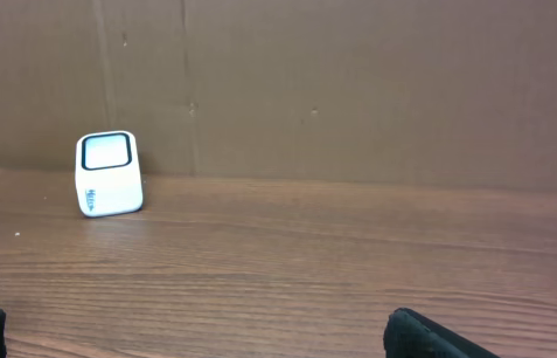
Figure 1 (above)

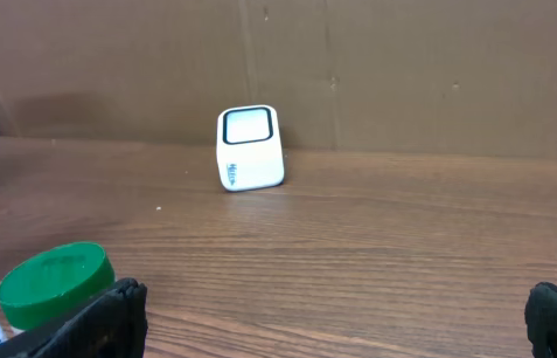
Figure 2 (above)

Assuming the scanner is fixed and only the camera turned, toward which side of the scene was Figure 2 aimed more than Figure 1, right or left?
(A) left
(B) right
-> (A)
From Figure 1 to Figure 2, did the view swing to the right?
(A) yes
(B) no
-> (B)
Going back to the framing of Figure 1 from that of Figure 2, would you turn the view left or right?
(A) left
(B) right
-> (B)
